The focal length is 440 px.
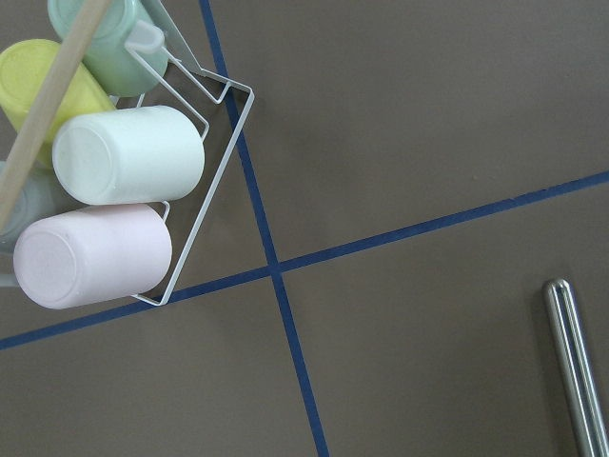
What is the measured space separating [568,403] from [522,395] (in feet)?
0.121

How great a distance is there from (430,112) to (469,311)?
0.633 ft

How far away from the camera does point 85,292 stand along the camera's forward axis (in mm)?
277

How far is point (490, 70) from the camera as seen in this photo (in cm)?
43.0

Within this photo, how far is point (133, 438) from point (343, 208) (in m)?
0.295

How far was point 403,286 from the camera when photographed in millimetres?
415

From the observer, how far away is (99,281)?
11.11 inches

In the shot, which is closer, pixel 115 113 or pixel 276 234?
pixel 115 113

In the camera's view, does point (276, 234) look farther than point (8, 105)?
Yes

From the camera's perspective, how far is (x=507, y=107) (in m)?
0.426

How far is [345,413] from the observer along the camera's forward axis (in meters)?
0.407

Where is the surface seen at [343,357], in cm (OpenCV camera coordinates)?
(3.5, 11.8, 41.2)

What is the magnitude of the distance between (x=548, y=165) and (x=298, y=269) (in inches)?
10.11

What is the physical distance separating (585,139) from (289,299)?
319mm

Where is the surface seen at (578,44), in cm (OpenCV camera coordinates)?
(26.5, -18.2, 42.8)

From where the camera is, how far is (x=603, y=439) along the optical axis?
0.373 metres

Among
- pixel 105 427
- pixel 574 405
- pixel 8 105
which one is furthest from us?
pixel 105 427

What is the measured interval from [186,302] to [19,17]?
353 mm

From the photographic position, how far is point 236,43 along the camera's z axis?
44.8 cm

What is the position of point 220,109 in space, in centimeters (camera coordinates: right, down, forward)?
(-8.5, -12.2, 44.2)

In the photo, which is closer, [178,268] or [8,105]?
[8,105]

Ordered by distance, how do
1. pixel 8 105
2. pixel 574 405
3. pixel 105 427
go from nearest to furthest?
pixel 8 105
pixel 574 405
pixel 105 427

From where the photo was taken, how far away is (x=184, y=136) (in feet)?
1.081
